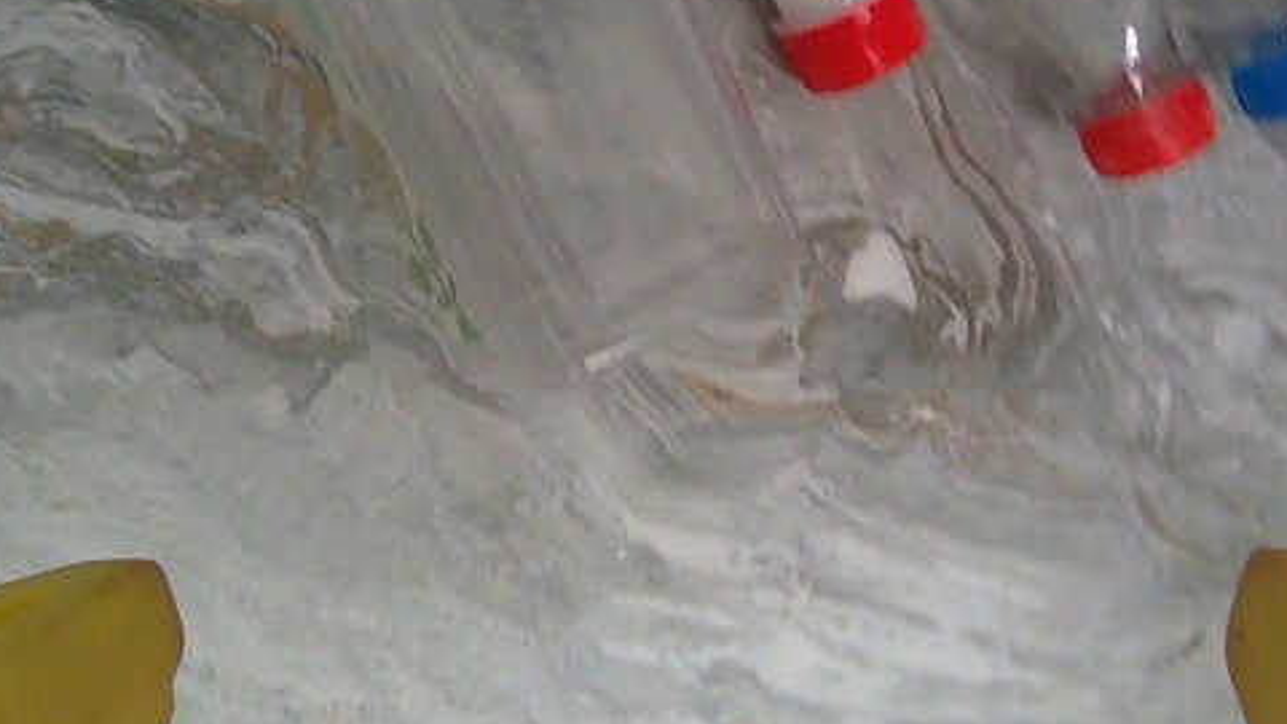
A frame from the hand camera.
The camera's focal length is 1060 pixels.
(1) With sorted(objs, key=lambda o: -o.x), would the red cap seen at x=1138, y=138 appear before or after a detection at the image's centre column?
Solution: before
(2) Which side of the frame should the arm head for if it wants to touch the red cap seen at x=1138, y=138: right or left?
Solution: right
